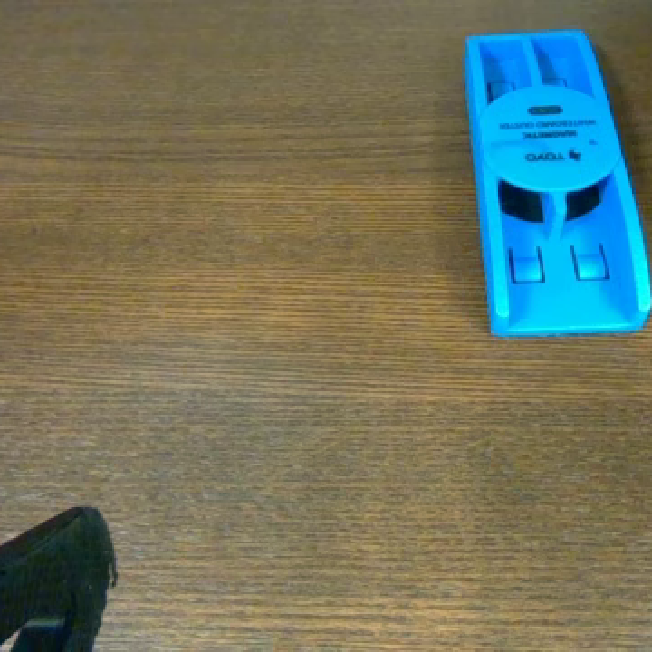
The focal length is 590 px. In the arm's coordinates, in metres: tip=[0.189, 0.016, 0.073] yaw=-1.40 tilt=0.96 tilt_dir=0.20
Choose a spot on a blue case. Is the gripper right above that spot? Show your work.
Blue case: at (567, 268)
Going straight down, the gripper lands at: (415, 585)
Offset right in the picture ≈ 0.054 m
Offset up in the picture ≈ 0.101 m
Picture right, in the arm's axes = (cos(yaw), sin(yaw)) = (cos(-1.40), sin(-1.40)) = (0.170, -0.985)
Picture up, in the arm's axes = (-sin(yaw), cos(yaw)) = (0.985, 0.170)
Move = offset right × picture right + offset up × picture up = 0.054 × (0.170, -0.985) + 0.101 × (0.985, 0.170) = (0.109, -0.036) m
Target = tip + move = (0.189, 0.016) + (0.109, -0.036) = (0.298, -0.020) m
Distance to move = √(0.109² + (-0.036)²) = 0.115 m
Lined up (within 0.02 m)? 0.115 ≥ 0.02, so no
